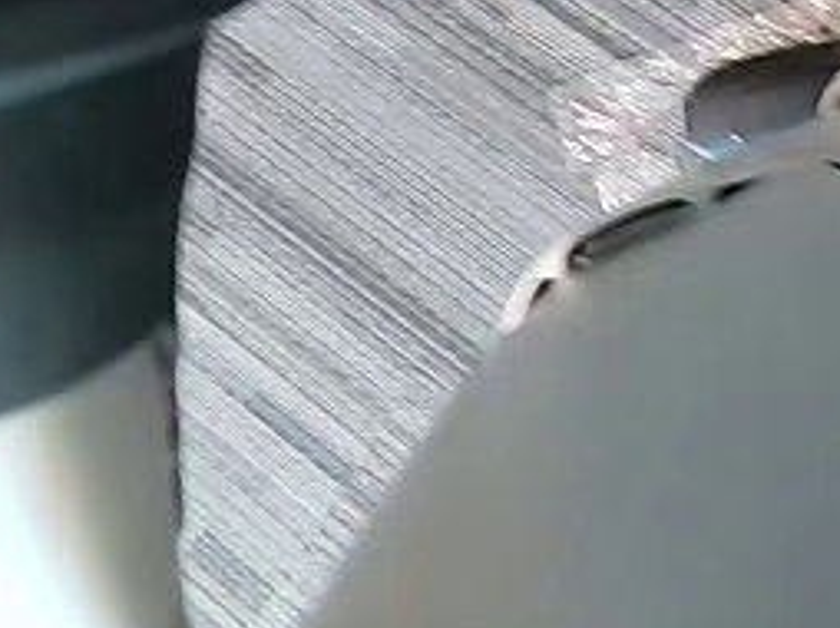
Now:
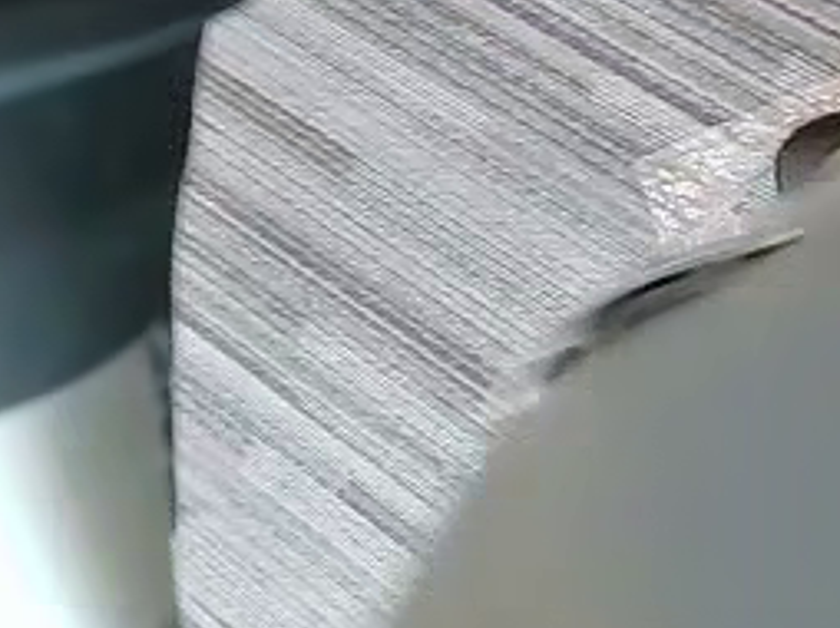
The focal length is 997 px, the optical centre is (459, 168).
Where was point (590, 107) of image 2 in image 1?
[507, 34]
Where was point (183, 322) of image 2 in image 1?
hidden
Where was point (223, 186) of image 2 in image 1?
hidden
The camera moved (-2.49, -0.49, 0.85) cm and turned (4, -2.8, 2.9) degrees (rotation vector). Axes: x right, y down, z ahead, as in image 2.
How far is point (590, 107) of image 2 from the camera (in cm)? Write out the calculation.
In image 1: (507, 34)
Lens distortion: small
Corrected for the turn = (507, 34) rotated by (-4, 2.8, -2.9) degrees = (550, 100)
Disparity in x = 550 - 590 = -40 px
Pixels from centre = 550 - 459 = 91 px
Depth = (focal length * move right - pixels from centre * move ahead) / disparity = (997 * (-2.49) - 91 * 0.85) / (-40) = (-2482.53 - 77.35) / (-40) = -2559.88 / (-40) = 64.0 cm
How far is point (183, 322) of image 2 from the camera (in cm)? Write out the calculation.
In image 1: hidden, so can't triangulate
Depth: about 70.8 cm
